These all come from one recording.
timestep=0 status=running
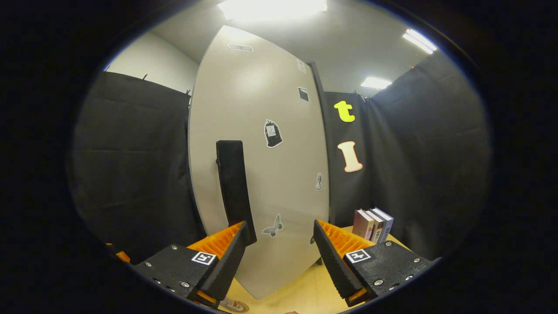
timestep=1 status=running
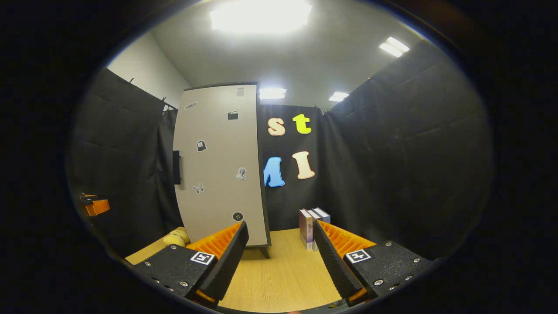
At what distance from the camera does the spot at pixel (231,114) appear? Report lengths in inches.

21.0

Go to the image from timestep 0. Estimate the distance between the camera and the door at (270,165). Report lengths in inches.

8.9

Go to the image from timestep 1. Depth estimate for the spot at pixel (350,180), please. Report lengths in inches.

41.1

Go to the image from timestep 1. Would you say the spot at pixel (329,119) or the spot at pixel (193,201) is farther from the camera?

spot at pixel (329,119)

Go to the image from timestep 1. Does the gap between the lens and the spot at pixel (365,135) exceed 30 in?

yes

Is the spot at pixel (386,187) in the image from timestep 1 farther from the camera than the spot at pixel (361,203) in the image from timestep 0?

no

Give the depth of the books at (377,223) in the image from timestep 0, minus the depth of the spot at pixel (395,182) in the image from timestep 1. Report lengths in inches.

-8.3

